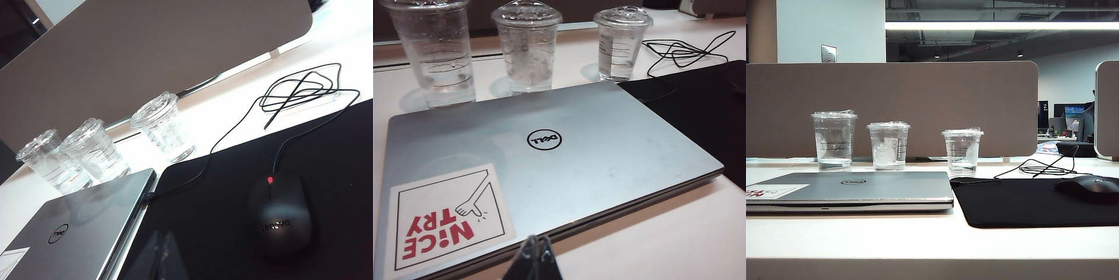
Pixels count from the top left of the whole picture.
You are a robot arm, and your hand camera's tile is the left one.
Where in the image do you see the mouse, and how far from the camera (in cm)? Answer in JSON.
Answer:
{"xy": [280, 213], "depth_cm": 24.1}

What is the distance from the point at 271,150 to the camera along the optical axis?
37.1cm

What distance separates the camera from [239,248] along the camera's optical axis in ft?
0.887

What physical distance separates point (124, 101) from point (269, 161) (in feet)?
1.998

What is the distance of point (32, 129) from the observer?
1.037m

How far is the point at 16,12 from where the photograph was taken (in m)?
1.990

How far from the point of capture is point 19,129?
3.445 feet

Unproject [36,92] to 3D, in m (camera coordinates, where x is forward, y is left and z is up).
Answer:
(0.915, 0.511, 0.159)

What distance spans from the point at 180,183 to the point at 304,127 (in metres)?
0.203

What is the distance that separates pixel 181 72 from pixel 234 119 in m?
0.295

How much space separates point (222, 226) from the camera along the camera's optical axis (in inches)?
12.01

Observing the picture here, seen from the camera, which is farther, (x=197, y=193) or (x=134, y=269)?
(x=197, y=193)

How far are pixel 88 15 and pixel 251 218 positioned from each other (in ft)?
2.239

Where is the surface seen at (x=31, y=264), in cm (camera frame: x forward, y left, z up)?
(43.3, 25.0, -19.9)

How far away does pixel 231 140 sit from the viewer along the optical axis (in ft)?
1.521

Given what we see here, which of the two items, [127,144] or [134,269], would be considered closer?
[134,269]

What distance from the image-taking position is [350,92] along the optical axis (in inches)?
15.58

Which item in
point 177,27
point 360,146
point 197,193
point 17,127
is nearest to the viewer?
point 360,146
